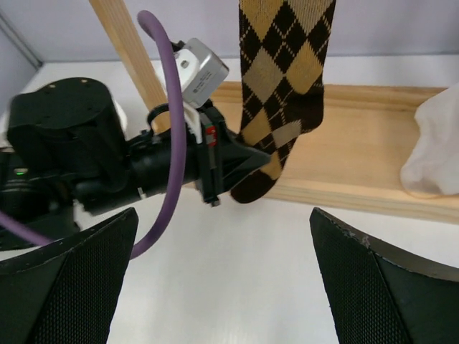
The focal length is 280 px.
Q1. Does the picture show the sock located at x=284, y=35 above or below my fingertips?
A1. above

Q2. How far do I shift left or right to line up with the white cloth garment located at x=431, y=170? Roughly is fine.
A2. 30 cm right

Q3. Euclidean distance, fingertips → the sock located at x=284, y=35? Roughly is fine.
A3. 15 cm

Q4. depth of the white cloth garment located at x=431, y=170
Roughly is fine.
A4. 40 cm

